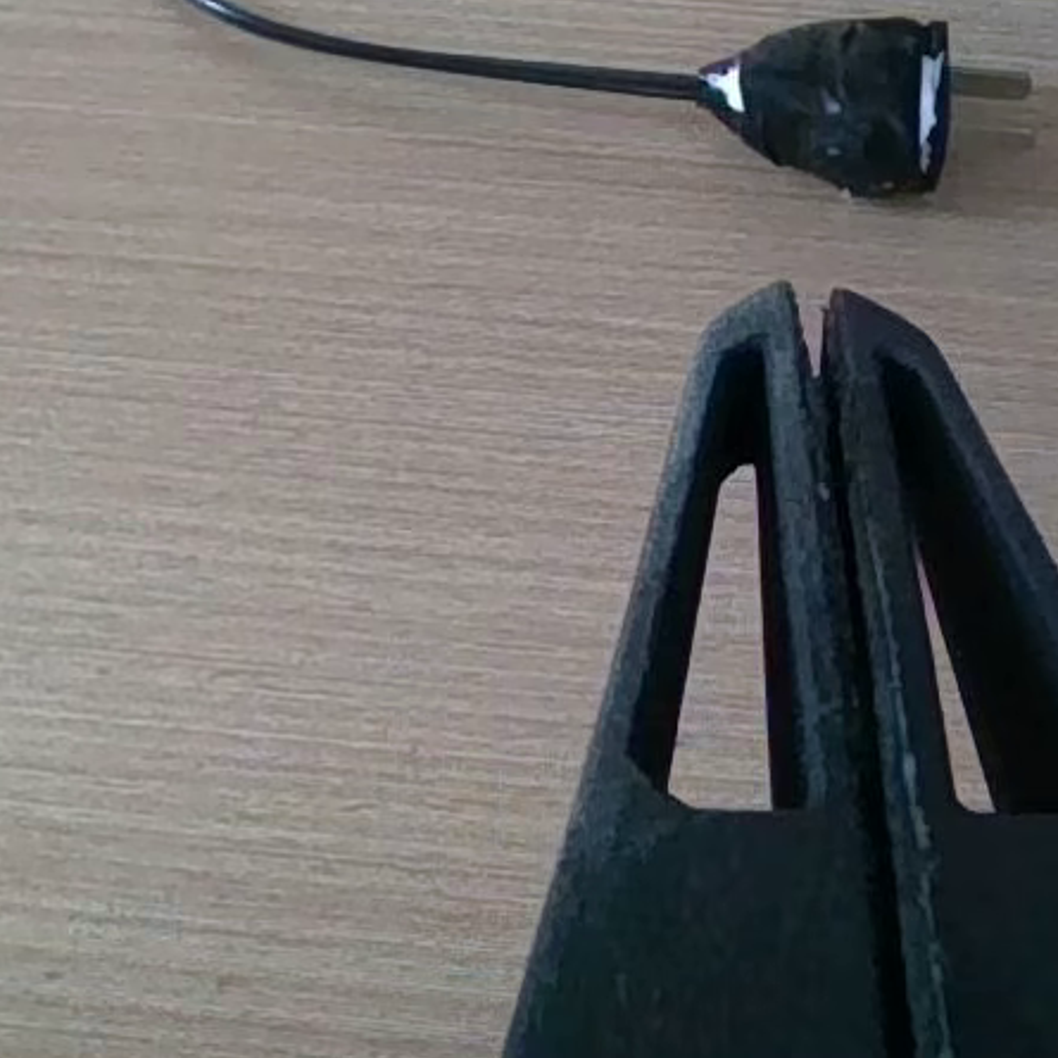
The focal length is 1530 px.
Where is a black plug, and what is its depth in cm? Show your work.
Pixel: (830, 93)
Edge pixels: (863, 20), (863, 196)
Apparent size = 196 - 20 = 176 px
Physical size: about 2.9 cm
Depth = focal length * physical size / apparent size = 1530 * 2.9 / 176 = 25.2 cm
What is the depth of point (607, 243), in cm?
26.6
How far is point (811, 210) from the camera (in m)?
0.270
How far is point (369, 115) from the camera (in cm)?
28.2
